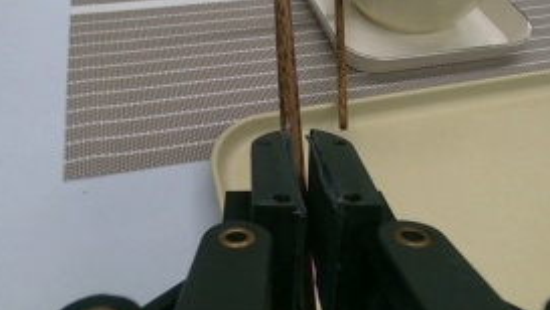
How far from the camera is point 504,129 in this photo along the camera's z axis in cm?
27.1

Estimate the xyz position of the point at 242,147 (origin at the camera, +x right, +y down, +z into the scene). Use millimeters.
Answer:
(-18, -4, 242)

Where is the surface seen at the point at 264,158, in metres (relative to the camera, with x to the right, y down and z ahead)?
(-0.002, 0.001, 0.094)

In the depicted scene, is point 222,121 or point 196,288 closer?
point 196,288

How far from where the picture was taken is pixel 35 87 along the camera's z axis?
0.867ft

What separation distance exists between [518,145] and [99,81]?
25.9cm

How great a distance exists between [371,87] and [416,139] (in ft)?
0.162

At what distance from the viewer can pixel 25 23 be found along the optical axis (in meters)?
0.302

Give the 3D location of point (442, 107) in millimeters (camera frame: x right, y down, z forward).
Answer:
(104, -30, 277)

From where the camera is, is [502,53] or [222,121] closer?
[222,121]

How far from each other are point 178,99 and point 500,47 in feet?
0.713

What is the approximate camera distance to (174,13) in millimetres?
323

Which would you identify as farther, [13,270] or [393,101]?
[393,101]

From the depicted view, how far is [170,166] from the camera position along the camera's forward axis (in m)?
0.235

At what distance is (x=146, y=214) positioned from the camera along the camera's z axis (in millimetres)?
216

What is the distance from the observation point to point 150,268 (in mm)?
198

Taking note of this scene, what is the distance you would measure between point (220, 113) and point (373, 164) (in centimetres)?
9.4

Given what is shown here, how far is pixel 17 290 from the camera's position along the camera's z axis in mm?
186

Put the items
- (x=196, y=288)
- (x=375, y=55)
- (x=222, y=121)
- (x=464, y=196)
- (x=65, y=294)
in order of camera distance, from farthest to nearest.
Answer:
(x=375, y=55)
(x=222, y=121)
(x=464, y=196)
(x=65, y=294)
(x=196, y=288)

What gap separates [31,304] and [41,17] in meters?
0.218

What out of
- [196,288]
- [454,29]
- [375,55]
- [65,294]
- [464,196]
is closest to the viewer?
[196,288]

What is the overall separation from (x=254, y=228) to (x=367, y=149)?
7.43 inches

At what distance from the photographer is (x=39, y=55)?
28.3 cm
